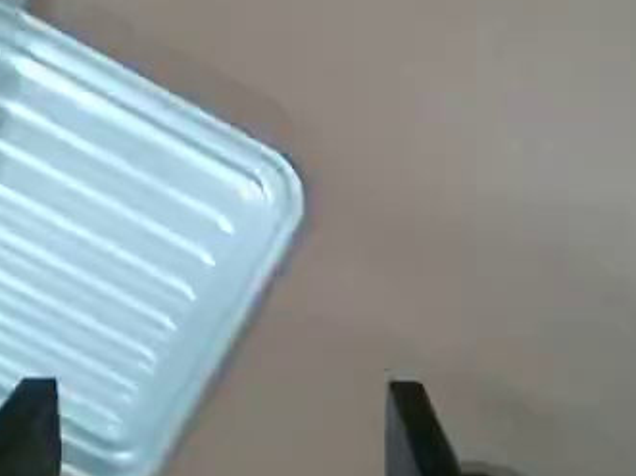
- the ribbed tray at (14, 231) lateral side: left
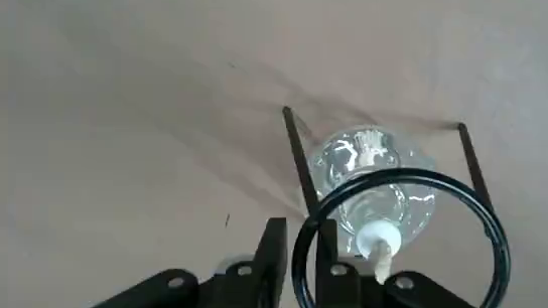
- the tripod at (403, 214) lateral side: right
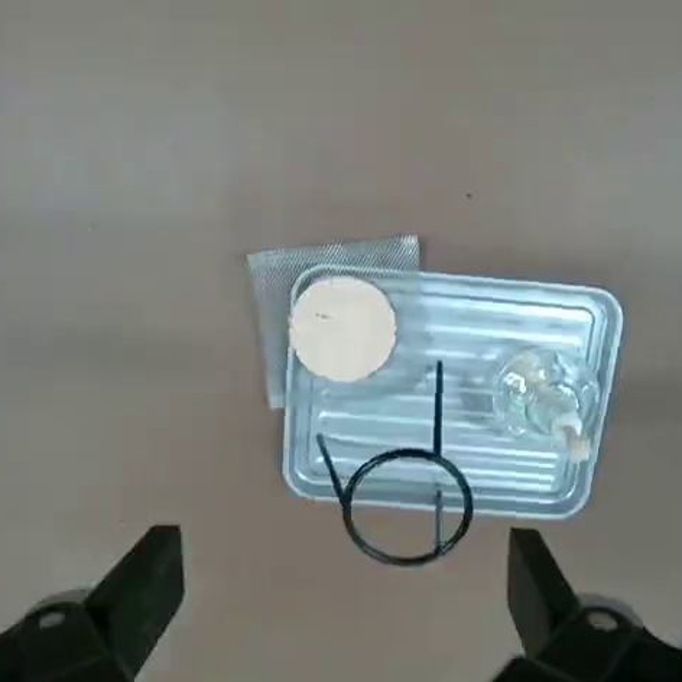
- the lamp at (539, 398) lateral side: right
